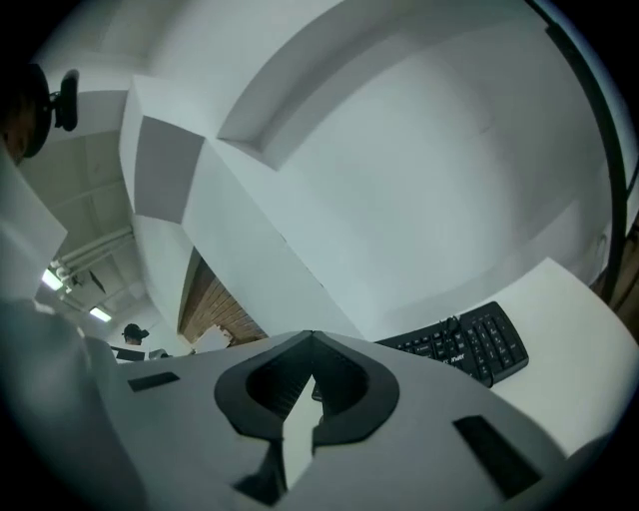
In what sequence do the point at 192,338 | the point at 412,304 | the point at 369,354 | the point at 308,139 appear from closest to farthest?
the point at 369,354 < the point at 308,139 < the point at 412,304 < the point at 192,338

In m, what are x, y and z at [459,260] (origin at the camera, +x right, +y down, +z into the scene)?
(0.433, 0.018, 0.365)

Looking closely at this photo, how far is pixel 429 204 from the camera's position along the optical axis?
0.347 m

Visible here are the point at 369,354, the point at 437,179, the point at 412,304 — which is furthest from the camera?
the point at 412,304

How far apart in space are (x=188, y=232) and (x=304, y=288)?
544mm

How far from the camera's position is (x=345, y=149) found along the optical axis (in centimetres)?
36.6

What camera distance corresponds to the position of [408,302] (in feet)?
1.608

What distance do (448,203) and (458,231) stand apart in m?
0.088

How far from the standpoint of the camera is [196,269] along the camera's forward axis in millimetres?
903

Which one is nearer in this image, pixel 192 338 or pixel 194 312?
pixel 194 312

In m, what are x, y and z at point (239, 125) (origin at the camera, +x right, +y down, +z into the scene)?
(-0.232, -0.378, 0.328)

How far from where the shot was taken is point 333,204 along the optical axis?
446 mm

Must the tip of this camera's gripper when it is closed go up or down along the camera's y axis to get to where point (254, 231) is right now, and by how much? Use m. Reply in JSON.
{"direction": "up", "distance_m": 0.114}

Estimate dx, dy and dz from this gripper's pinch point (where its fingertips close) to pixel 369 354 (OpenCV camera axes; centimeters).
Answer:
(3.4, 0.1, -3.6)

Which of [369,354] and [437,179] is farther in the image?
[437,179]

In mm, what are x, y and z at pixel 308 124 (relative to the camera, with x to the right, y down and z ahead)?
(-32, -388, 364)

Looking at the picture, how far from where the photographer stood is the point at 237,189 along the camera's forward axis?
328 mm

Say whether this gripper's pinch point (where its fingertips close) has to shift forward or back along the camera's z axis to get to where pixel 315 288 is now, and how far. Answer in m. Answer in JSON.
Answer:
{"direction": "forward", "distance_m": 0.261}

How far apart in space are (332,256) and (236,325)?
1.147 meters

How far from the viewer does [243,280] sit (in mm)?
477

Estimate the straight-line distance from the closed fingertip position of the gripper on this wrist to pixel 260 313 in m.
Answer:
0.499

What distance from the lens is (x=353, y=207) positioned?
0.429 m

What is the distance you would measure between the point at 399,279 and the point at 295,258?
0.358 metres

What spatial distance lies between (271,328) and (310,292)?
0.302 m

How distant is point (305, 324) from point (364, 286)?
0.814 feet

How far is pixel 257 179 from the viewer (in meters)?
0.376

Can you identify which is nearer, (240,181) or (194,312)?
(240,181)
